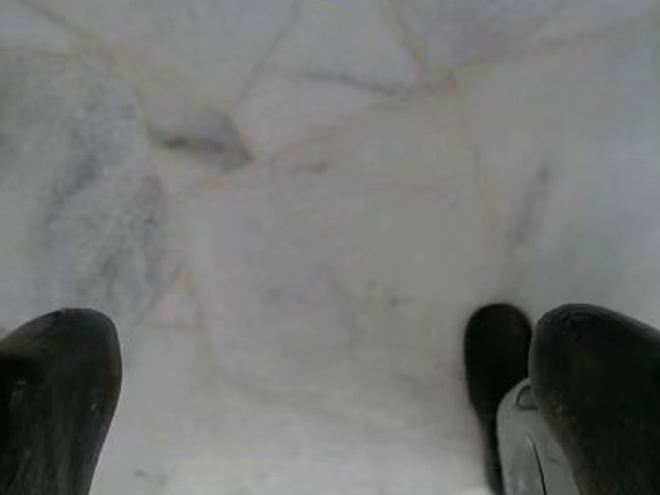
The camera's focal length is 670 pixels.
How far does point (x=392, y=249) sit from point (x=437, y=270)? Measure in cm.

approximately 4.8 cm

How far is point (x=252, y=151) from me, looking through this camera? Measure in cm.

approximately 69.9 cm

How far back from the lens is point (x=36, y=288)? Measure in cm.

approximately 71.3 cm

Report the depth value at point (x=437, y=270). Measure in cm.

approximately 66.9 cm

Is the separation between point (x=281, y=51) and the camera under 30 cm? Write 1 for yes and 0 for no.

0

